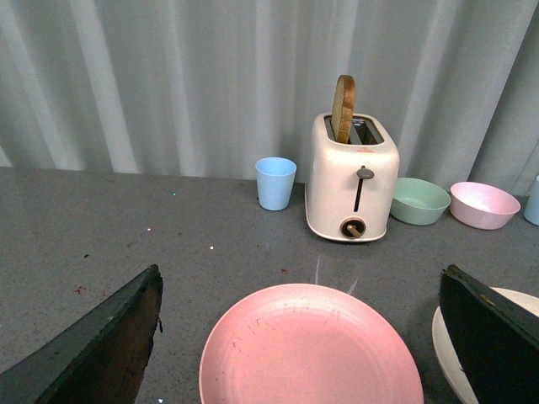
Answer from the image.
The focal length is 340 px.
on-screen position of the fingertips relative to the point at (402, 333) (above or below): Above.
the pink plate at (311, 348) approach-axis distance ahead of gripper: 7 inches.
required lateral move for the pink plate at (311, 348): Right.
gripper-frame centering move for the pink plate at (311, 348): 2 inches right, then 11 inches down.
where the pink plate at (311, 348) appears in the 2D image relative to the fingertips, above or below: Below.
